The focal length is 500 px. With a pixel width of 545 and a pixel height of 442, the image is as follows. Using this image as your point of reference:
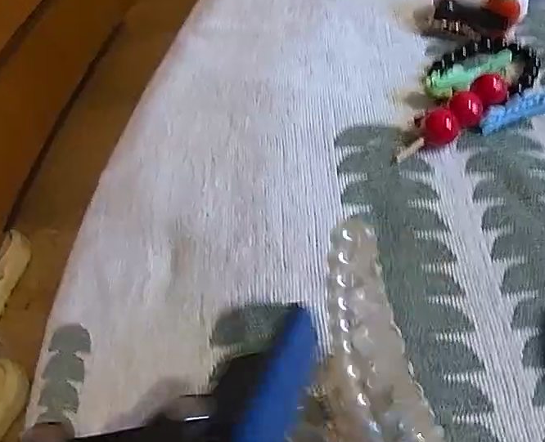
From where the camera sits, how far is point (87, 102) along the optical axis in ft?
3.68

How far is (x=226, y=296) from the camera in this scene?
0.22 m

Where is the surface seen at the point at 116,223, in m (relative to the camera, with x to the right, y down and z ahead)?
(-0.092, 0.002, 0.287)

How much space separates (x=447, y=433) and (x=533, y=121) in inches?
6.64

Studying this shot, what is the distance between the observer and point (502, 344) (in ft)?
0.58

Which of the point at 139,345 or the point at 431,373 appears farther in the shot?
the point at 139,345

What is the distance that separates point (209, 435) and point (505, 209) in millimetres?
182

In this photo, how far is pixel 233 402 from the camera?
83mm

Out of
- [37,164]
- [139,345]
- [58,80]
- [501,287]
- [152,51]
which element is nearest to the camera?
[501,287]

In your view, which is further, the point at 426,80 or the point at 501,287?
the point at 426,80

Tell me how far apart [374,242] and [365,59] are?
12.9 centimetres

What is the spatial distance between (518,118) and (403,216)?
0.287 ft

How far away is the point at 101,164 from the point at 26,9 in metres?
0.35

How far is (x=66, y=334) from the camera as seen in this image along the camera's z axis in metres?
0.26

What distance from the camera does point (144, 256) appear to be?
0.26 m

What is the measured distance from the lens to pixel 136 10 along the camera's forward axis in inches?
52.33

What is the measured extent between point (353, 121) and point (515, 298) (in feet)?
0.41

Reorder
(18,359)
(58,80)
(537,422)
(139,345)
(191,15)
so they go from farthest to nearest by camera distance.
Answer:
1. (58,80)
2. (18,359)
3. (191,15)
4. (139,345)
5. (537,422)

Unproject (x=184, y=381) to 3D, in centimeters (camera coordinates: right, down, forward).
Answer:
(-4.0, 6.6, 20.4)

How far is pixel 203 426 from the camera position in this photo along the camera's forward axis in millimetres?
78

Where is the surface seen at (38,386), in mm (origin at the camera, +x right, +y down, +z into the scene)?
(-134, 89, 248)

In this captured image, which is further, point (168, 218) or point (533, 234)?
point (168, 218)

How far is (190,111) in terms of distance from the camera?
1.027ft
